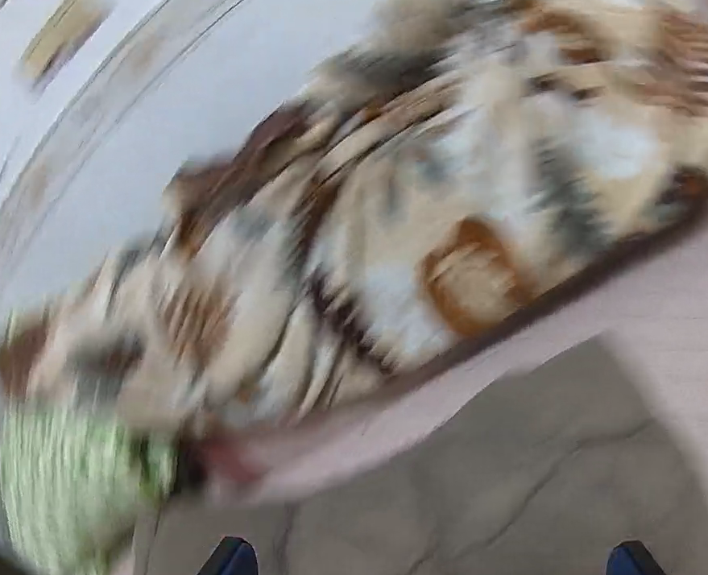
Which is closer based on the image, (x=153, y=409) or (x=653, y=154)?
(x=653, y=154)

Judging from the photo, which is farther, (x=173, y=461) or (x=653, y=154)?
(x=173, y=461)

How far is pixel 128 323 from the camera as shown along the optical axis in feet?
2.079

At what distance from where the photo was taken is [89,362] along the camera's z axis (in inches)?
22.82

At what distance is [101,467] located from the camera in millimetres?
543

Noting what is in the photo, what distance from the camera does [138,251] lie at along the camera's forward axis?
0.701m

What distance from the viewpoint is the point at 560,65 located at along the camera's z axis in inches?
18.50

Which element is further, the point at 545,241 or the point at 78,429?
the point at 78,429

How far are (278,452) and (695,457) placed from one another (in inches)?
19.27

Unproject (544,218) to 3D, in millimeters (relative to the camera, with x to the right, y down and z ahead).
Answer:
(168, -68, 422)

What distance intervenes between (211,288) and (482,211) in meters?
0.336

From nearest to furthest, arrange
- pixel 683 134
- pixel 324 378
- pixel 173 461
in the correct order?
pixel 683 134
pixel 324 378
pixel 173 461

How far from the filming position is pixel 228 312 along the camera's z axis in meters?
0.583

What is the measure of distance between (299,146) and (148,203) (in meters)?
0.345

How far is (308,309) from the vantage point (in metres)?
0.530

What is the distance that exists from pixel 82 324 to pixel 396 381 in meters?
0.468

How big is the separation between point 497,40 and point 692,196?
28.5 cm

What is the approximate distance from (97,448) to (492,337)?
1.659 feet

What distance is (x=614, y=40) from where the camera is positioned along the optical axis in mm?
437

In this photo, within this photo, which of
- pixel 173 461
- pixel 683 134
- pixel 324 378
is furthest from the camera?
pixel 173 461

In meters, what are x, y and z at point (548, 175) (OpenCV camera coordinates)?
(0.174, -0.111, 0.429)

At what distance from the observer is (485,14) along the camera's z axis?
0.548m

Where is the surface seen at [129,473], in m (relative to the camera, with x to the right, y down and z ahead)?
(-0.286, 0.210, 0.536)
